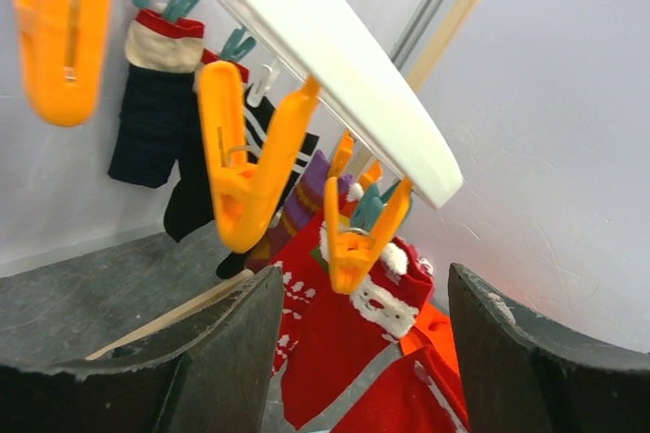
<question>If the arm on the image's right takes whichever of the two is further right, which does it take, the orange plastic clip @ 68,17 or the red sock @ 353,324?</question>
<answer>The red sock.</answer>
<question>Relative to the red sock @ 353,324, does the orange plastic clip belong to the foreground or the background of the shot?</question>
<answer>The foreground.</answer>
<question>Compared with the orange plastic clip, which side edge of the frame is the red sock @ 353,324 closer to, left or right?</question>
<answer>Right.</answer>
<question>If they were matching objects, which would take up fewer pixels in this wrist-camera shot, the red sock @ 353,324 or the orange plastic clip?</question>
<answer>The red sock.</answer>
